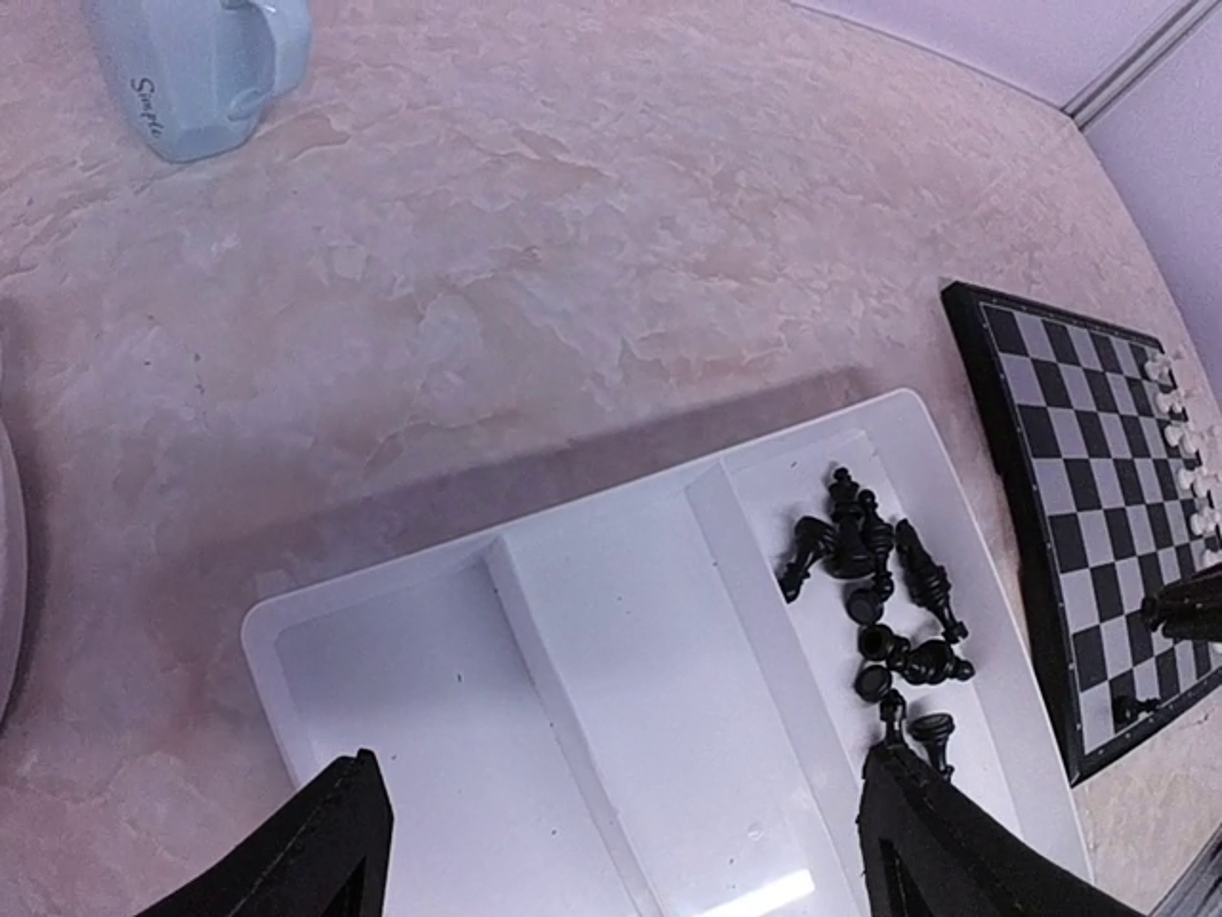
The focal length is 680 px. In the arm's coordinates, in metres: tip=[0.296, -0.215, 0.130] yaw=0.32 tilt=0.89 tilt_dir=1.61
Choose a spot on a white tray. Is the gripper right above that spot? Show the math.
White tray: pixel (592, 698)
Where the gripper would land: (497, 754)
Offset right in the picture ~ 0.032 m
Offset up in the picture ~ 0.019 m
Picture right, in the arm's axes = (cos(yaw), sin(yaw)) = (cos(0.32), sin(0.32)) = (0.949, 0.315)
Picture up, in the arm's axes = (-sin(yaw), cos(yaw)) = (-0.315, 0.949)
Move = offset right * picture right + offset up * picture up = 0.032 * (0.949, 0.315) + 0.019 * (-0.315, 0.949) = (0.024, 0.028) m
Goal = tip + move = (0.296, -0.215) + (0.024, 0.028) = (0.320, -0.187) m
Distance to move = sqrt(0.024**2 + 0.028**2) = 0.037 m
Lined up (within 0.02 m)? 0.037 >= 0.02, so no
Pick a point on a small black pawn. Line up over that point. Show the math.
Small black pawn: pixel (812, 533)
Where the gripper would land: (497, 754)
Offset right in the picture ~ 0.116 m
Offset up in the picture ~ 0.079 m
Picture right, in the arm's axes = (cos(yaw), sin(yaw)) = (cos(0.32), sin(0.32)) = (0.949, 0.315)
Picture up, in the arm's axes = (-sin(yaw), cos(yaw)) = (-0.315, 0.949)
Move = offset right * picture right + offset up * picture up = 0.116 * (0.949, 0.315) + 0.079 * (-0.315, 0.949) = (0.085, 0.112) m
Goal = tip + move = (0.296, -0.215) + (0.085, 0.112) = (0.381, -0.103) m
Distance to move = sqrt(0.085**2 + 0.112**2) = 0.141 m
Lined up already (within 0.02 m)? 0.141 >= 0.02, so no
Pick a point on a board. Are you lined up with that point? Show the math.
Board: pixel (1089, 467)
Where the gripper would land: (497, 754)
Offset right in the picture ~ 0.331 m
Offset up in the picture ~ 0.126 m
Picture right, in the arm's axes = (cos(yaw), sin(yaw)) = (cos(0.32), sin(0.32)) = (0.949, 0.315)
Picture up, in the arm's axes = (-sin(yaw), cos(yaw)) = (-0.315, 0.949)
Move = offset right * picture right + offset up * picture up = 0.331 * (0.949, 0.315) + 0.126 * (-0.315, 0.949) = (0.274, 0.224) m
Goal = tip + move = (0.296, -0.215) + (0.274, 0.224) = (0.570, 0.009) m
Distance to move = sqrt(0.274**2 + 0.224**2) = 0.354 m
Lined up (within 0.02 m)? 0.354 >= 0.02, so no
